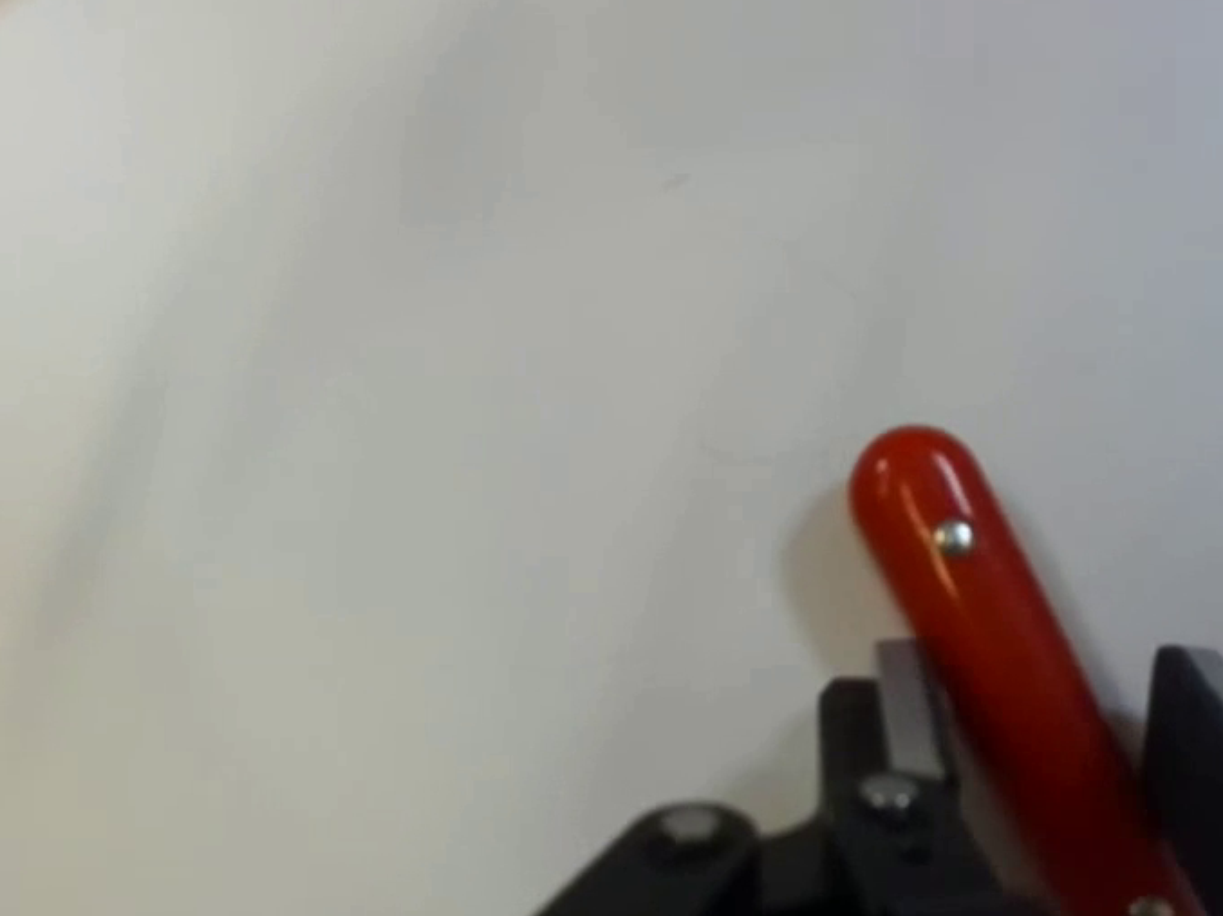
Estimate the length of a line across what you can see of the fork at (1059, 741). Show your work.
Actual size ≈ 1.7 cm
Edge pixels: (986, 779), (1107, 717)
Apparent size = √((1107 − 986)² + (779 − 717)²) = 136 px
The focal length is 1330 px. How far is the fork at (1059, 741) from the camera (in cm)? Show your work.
Distance from the camera = focal length × actual size / apparent size = 1330 × 1.7 / 136 = 16.6 cm
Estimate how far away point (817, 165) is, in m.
0.18
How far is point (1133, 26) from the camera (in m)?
0.19
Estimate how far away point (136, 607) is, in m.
0.18
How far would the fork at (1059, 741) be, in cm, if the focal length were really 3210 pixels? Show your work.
Distance from the camera = focal length × actual size / apparent size = 3210 × 1.7 / 136 = 40.1 cm
